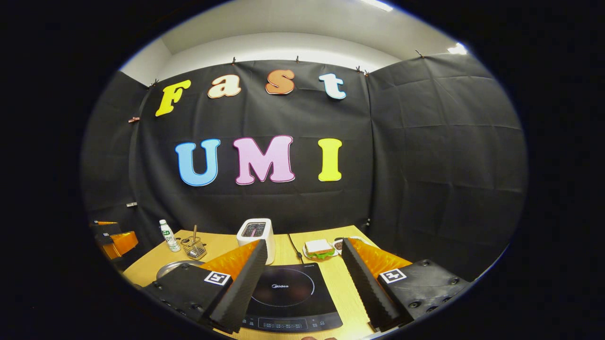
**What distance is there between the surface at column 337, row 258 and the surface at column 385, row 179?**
71.7 centimeters.

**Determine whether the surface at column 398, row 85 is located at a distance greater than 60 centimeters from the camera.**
Yes.

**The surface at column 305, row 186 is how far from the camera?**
99.6 centimeters.

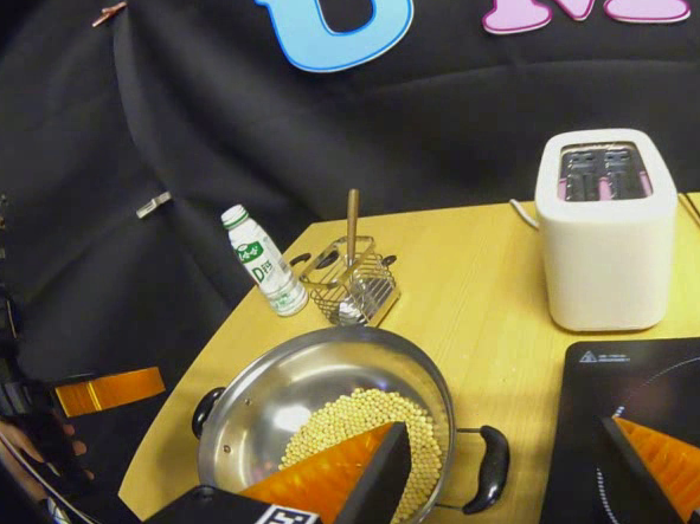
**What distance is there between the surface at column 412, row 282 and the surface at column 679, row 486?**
49.3 centimeters.

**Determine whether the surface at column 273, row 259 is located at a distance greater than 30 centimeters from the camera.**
Yes.

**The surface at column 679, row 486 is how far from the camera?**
5.7 centimeters.

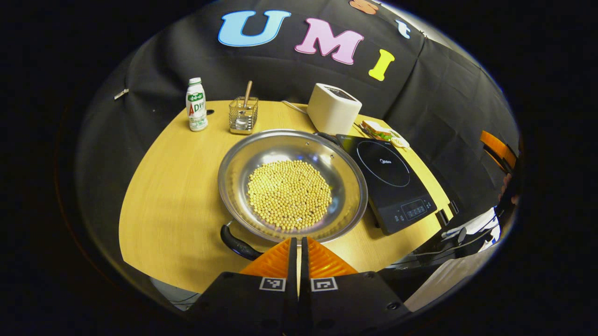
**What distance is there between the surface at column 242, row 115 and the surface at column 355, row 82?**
73.5 centimeters.

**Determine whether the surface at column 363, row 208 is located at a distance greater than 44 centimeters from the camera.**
No.

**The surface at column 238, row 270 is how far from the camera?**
17.5 centimeters.

